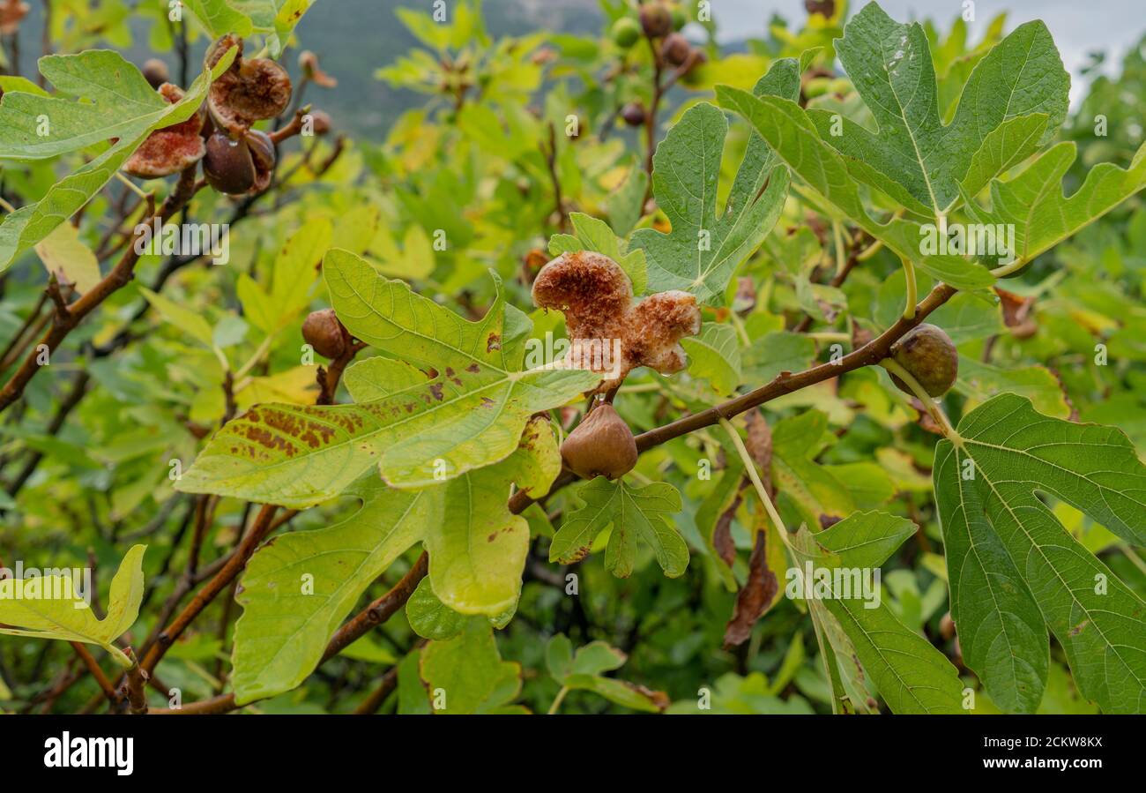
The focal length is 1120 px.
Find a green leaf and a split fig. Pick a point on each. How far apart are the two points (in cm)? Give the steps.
Green leaf: pixel (407, 410), depth ≈ 50.3 cm
Split fig: pixel (600, 445), depth ≈ 49.3 cm
Difference in the image plane ≈ 8.8 cm
Depth difference = 50.3 − 49.3 = 1.0 cm
Total distance = √(difference in the image plane² + depth difference²) = √(8.8² + 1.0²) = 8.9 cm
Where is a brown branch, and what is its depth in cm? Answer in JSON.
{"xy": [770, 390], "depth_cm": 54.5}
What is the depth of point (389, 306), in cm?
49.7
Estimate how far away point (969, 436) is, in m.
0.56
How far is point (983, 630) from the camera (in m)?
0.55
